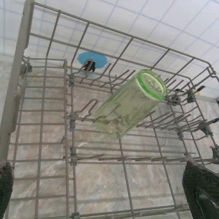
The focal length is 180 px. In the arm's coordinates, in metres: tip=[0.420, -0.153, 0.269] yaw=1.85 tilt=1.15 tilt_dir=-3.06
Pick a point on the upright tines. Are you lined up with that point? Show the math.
Upright tines: pixel (87, 106)
Where the gripper would land if it went straight down: (32, 216)
Gap right in the picture ≈ 0.082 m
Gap up in the picture ≈ 0.240 m
Picture right, in the arm's axes = (cos(yaw), sin(yaw)) = (cos(1.85), sin(1.85)) = (-0.276, 0.961)
Picture up, in the arm's axes = (-sin(yaw), cos(yaw)) = (-0.961, -0.276)
Move = gap right * picture right + gap up * picture up = 0.082 * (-0.276, 0.961) + 0.240 * (-0.961, -0.276) = (-0.253, 0.013) m
Goal = tip + move = (0.420, -0.153) + (-0.253, 0.013) = (0.167, -0.140) m
Distance to move = sqrt((-0.253)^2 + 0.013^2) = 0.253 m
Lined up (within 0.02 m)? 0.253 >= 0.02, so no
